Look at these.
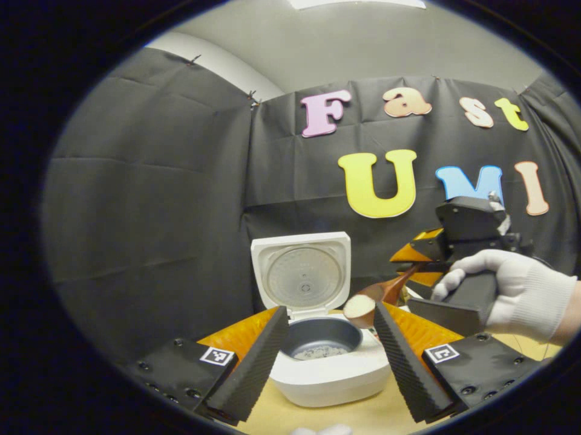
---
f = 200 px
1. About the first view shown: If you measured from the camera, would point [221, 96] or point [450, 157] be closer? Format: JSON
{"estimate": "point [450, 157]"}
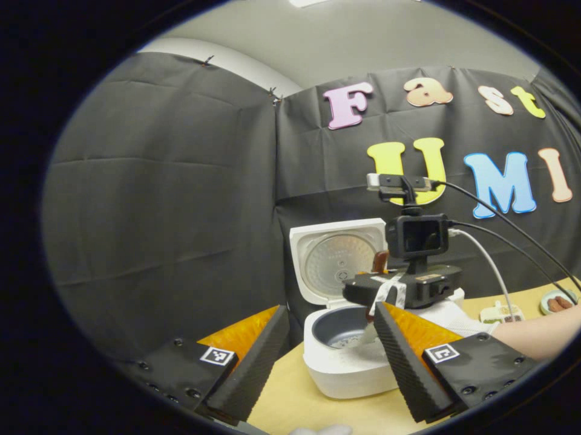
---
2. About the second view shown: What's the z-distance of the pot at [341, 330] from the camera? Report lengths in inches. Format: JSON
{"estimate_in": 17.9}
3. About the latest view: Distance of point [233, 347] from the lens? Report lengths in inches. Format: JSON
{"estimate_in": 3.2}
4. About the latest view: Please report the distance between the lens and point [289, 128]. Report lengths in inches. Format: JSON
{"estimate_in": 41.7}
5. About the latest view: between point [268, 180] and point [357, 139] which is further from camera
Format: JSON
{"estimate": "point [268, 180]"}
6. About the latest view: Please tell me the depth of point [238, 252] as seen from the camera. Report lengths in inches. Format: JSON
{"estimate_in": 32.5}
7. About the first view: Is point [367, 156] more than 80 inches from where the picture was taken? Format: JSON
{"estimate": false}
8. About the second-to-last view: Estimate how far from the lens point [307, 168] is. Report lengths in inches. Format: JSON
{"estimate_in": 36.3}
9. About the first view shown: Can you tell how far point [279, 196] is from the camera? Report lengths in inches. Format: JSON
{"estimate_in": 37.6}
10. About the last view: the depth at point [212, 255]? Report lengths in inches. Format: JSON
{"estimate_in": 28.9}
